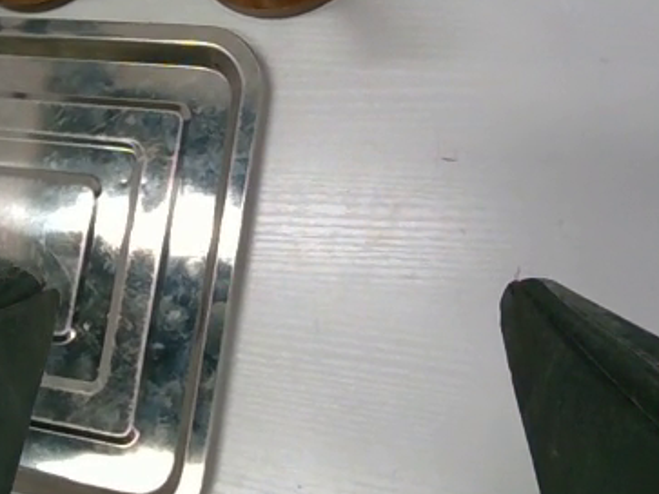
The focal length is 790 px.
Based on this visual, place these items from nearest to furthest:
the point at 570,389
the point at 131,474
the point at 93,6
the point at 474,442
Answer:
1. the point at 570,389
2. the point at 474,442
3. the point at 131,474
4. the point at 93,6

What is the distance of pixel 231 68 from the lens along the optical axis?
398mm

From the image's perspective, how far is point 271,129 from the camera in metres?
0.40

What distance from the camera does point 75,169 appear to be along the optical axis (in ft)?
1.36

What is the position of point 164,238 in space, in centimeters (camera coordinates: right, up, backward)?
(-8.5, 0.5, -39.9)

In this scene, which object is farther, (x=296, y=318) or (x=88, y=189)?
(x=88, y=189)

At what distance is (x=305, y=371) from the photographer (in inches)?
14.89

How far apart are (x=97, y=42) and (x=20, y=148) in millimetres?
72

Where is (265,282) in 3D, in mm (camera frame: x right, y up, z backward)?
(-32, -17, -387)

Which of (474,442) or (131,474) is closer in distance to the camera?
(474,442)

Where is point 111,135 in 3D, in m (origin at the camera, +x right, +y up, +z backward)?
(-0.117, 0.060, -0.412)

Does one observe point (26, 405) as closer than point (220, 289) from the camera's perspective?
Yes

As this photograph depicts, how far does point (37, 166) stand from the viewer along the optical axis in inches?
16.50

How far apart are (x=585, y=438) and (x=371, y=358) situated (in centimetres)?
26.0

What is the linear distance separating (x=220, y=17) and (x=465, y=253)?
0.18m

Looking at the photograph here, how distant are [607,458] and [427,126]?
287 millimetres

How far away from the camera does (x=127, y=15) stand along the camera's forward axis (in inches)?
16.59

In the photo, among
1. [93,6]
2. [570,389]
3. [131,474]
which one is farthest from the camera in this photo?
[93,6]

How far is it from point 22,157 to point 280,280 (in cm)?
16.3

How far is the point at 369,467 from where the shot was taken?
0.37 m

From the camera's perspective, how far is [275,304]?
1.263ft

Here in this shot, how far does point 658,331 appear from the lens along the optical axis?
13.79 inches

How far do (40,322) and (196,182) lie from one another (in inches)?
10.24
